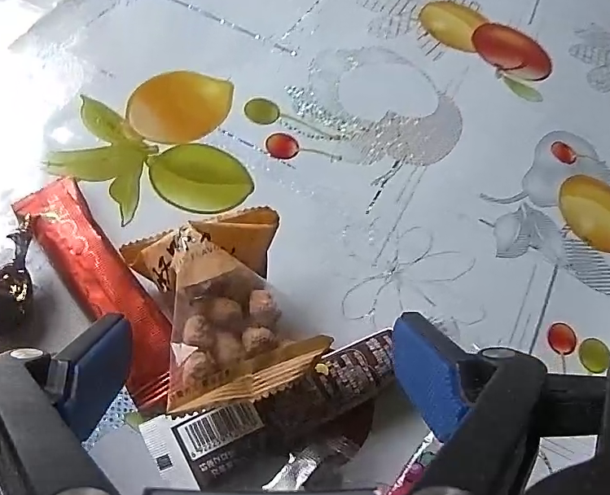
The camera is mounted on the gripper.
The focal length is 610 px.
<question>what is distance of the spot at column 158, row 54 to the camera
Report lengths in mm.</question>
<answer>Close to 339 millimeters.</answer>
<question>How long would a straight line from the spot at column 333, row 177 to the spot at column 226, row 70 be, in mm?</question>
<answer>Roughly 96 millimeters in a straight line.</answer>
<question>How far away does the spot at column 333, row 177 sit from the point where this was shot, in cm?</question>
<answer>I'd estimate 31.0 centimeters.</answer>
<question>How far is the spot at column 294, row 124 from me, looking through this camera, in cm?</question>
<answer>Around 32.6 centimeters.</answer>
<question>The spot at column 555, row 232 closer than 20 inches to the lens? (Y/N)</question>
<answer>Y.</answer>
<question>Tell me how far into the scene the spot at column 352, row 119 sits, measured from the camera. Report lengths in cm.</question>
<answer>Estimated at 33.5 centimeters.</answer>
